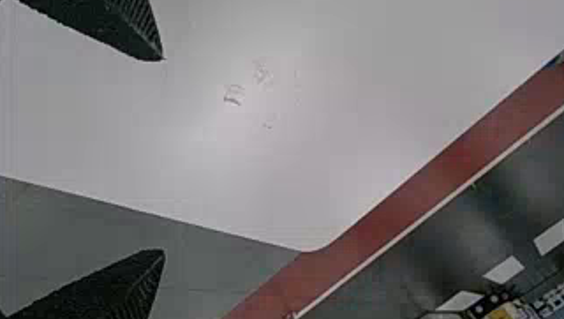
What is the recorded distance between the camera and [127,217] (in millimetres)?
1584

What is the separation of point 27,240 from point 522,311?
29.244 ft

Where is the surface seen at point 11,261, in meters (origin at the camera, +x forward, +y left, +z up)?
(1.506, 0.999, -0.379)

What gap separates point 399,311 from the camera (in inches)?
196.59

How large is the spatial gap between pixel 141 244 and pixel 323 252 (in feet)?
4.24

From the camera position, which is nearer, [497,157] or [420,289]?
[497,157]

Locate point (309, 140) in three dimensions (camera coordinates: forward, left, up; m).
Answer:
(0.384, -0.028, 0.020)

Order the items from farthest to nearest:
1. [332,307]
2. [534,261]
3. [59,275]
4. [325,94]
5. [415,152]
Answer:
[534,261], [332,307], [59,275], [415,152], [325,94]

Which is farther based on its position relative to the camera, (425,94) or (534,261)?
(534,261)

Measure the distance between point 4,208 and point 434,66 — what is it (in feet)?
4.72

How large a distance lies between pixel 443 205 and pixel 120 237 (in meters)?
2.34

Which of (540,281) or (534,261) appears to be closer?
(534,261)

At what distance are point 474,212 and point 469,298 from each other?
432.1 centimetres

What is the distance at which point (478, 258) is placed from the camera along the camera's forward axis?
4837 millimetres

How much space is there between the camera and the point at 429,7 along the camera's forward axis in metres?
0.32

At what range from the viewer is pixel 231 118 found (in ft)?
1.06

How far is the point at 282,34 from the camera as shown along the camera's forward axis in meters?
0.28

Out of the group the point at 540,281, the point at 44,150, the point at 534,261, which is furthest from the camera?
the point at 540,281

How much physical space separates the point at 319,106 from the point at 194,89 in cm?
11.9

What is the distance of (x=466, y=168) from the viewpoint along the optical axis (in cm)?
260.5

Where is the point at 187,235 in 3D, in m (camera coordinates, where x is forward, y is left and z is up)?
(1.833, 0.434, -0.353)

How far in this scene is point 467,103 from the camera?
451 millimetres

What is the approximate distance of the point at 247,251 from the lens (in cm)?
217.1
